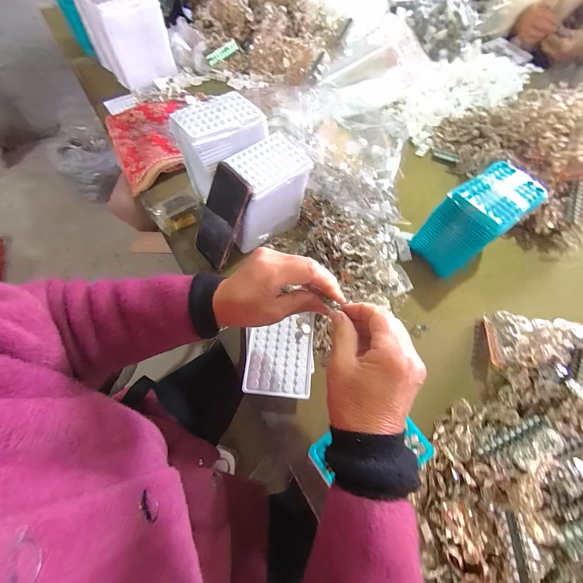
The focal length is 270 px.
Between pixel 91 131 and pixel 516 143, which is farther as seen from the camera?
pixel 91 131

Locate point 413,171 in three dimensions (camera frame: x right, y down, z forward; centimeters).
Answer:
(28.6, -28.2, 63.8)

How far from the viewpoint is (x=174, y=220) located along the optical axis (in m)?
0.502

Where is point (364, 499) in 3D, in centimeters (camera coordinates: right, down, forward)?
(5.0, 14.3, 18.8)

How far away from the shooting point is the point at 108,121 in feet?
2.006

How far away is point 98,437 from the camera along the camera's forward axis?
245mm

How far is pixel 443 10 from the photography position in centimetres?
67.9

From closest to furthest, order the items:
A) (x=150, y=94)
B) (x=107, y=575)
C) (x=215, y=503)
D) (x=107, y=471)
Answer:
(x=107, y=575), (x=107, y=471), (x=215, y=503), (x=150, y=94)

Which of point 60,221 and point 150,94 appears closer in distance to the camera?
point 150,94

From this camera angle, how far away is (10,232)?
1.293m

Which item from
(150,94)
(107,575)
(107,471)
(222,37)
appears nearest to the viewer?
(107,575)

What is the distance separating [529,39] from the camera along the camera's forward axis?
87.5 centimetres

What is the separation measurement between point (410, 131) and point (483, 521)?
73.5 cm

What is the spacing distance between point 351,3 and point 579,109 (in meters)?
0.958

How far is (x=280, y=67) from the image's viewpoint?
2.403 ft

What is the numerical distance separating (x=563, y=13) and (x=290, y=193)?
49.11 inches

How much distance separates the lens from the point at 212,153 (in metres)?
0.416

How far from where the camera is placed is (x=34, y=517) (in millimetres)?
163

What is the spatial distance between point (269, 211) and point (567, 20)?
4.093 feet

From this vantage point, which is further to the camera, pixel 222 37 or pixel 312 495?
pixel 222 37

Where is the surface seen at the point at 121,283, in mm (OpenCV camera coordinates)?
(-192, -8, 308)

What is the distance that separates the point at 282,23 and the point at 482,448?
3.220 feet

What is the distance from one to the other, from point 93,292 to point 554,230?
31.38 inches
